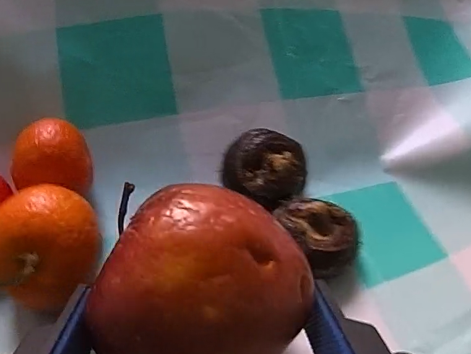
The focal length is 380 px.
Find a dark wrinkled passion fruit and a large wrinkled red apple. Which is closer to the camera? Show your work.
Dark wrinkled passion fruit: at (264, 165), depth ≈ 17.0 cm
Large wrinkled red apple: at (202, 294), depth ≈ 8.5 cm
Depths: 8.5 < 17.0
Closer: large wrinkled red apple
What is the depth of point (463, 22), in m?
0.23
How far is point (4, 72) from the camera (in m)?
0.17
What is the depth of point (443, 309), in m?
0.14
